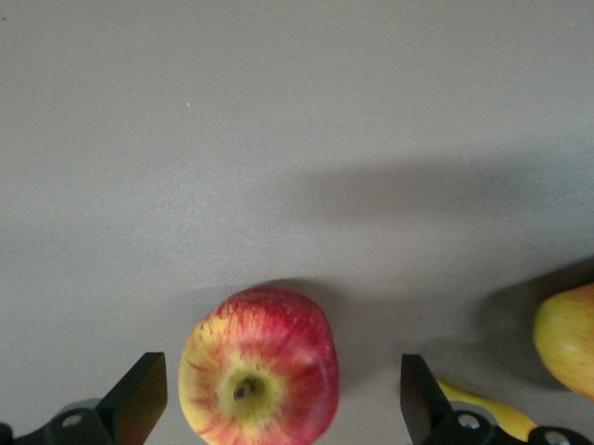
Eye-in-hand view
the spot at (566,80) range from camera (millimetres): 194
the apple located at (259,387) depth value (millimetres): 159
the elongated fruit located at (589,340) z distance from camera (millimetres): 158
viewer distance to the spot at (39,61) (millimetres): 231
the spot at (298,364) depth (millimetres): 159
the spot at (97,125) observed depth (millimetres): 228
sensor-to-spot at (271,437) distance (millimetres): 157
